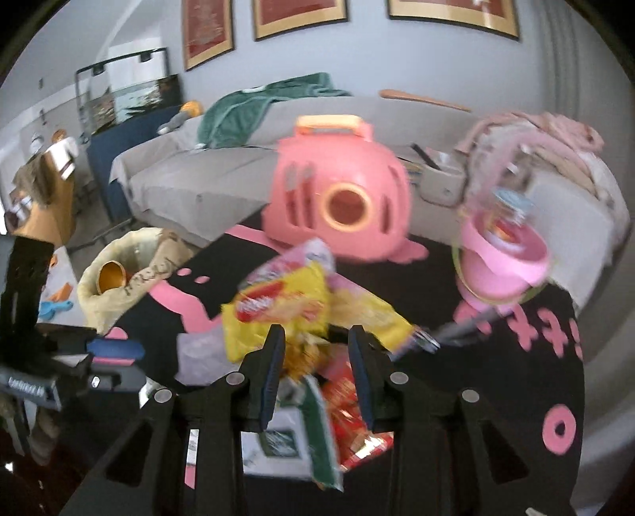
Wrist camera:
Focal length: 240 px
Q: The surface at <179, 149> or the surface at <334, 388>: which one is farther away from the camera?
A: surface at <179, 149>
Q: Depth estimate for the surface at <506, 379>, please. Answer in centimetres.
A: 16.8
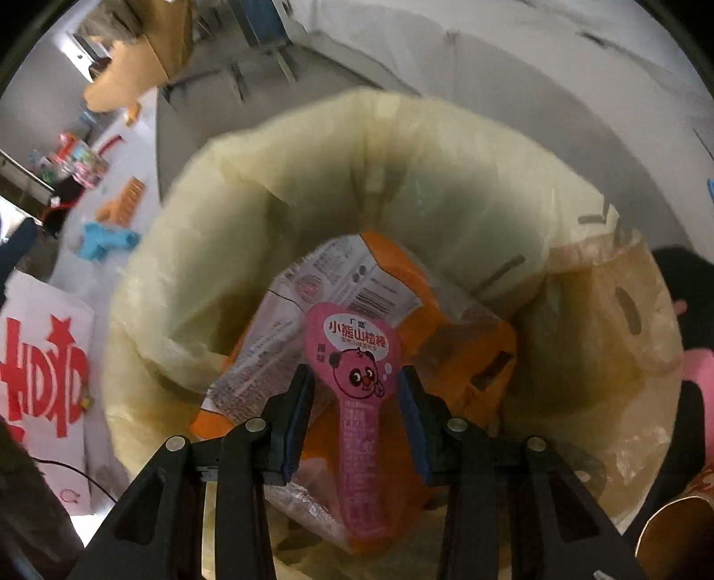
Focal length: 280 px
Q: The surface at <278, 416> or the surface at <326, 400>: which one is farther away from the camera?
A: surface at <326, 400>
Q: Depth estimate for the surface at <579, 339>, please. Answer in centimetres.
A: 7.5
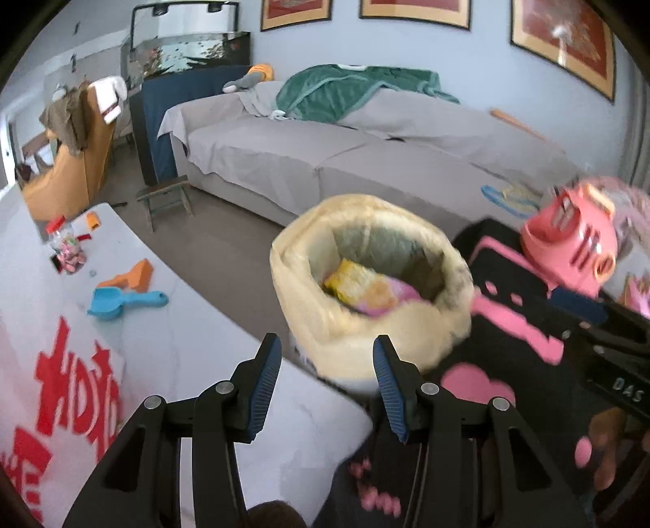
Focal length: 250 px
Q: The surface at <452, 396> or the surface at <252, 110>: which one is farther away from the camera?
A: surface at <252, 110>
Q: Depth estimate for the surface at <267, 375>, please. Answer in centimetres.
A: 9.3
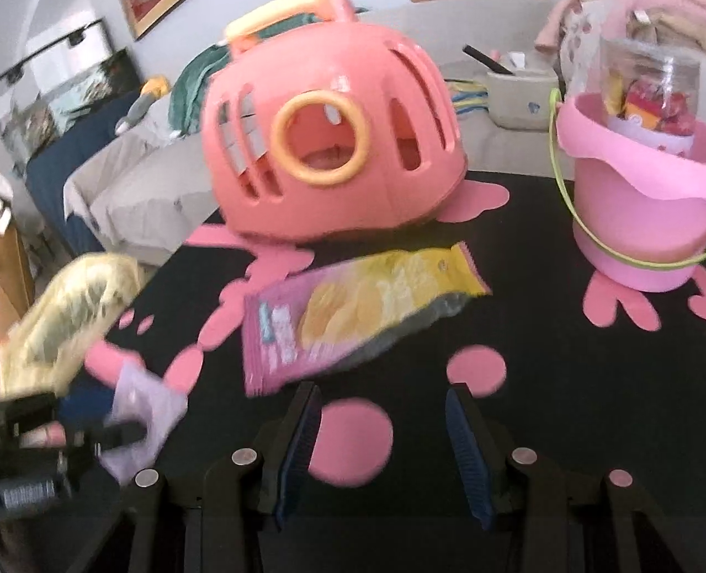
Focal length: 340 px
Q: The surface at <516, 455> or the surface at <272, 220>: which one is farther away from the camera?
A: surface at <272, 220>
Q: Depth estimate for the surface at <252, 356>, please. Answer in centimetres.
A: 17.8
